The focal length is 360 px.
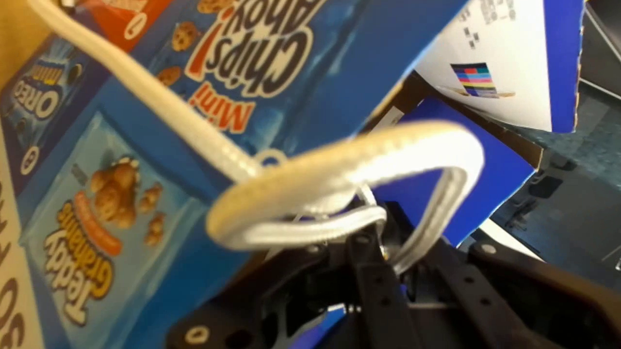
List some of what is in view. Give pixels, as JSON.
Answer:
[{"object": "white rope", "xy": [291, 187]}]

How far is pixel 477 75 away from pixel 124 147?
0.165 m

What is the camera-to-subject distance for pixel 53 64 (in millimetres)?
195

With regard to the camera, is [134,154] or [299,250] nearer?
[299,250]

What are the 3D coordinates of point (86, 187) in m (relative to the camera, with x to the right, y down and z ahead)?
(-0.095, 0.005, 0.151)

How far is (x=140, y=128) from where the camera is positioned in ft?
0.485

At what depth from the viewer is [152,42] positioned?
0.555 ft

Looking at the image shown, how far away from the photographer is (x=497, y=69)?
160 millimetres

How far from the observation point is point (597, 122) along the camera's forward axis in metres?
3.188

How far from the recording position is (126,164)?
0.477ft

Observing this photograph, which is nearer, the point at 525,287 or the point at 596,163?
the point at 525,287

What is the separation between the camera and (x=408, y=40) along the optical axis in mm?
113

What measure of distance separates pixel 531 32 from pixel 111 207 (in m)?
0.172

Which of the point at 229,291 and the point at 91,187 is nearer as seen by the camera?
the point at 229,291

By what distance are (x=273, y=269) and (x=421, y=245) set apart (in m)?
0.051

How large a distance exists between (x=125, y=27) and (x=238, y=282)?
15.3 cm

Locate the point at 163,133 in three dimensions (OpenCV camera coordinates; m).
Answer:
(-0.059, -0.017, 0.141)

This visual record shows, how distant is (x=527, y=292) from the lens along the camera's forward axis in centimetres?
10.6
